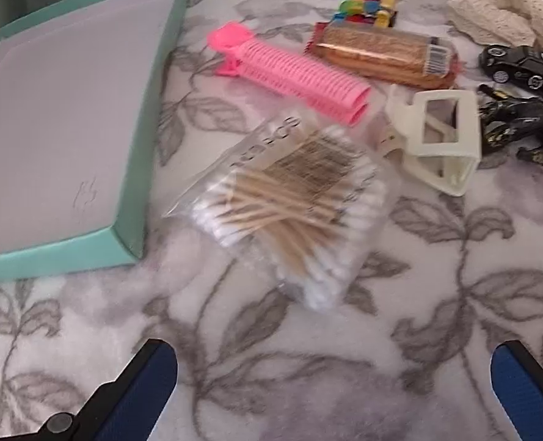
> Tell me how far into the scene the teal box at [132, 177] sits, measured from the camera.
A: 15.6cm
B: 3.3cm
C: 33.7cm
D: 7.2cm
A
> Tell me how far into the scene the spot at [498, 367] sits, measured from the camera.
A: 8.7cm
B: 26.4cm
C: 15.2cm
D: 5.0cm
A
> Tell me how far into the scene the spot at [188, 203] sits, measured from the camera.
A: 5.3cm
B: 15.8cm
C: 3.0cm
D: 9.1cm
B
